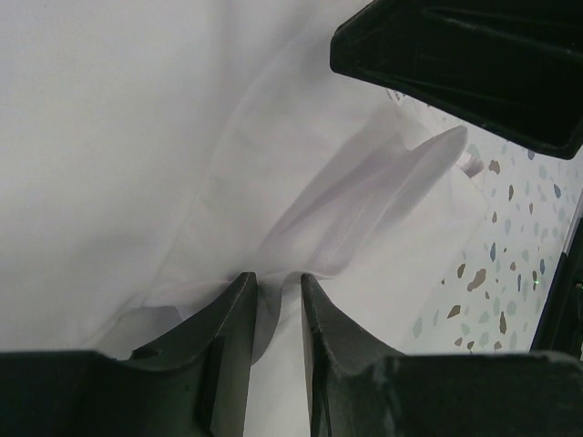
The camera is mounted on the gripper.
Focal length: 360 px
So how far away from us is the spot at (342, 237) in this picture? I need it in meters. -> 0.187 m
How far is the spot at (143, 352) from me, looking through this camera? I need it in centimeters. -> 7.0 cm
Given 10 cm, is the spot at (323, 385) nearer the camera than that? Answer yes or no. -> yes
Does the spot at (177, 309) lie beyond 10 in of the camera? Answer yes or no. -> no
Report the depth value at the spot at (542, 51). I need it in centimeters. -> 8.9 cm
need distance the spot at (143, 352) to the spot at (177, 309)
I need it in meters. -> 0.072 m
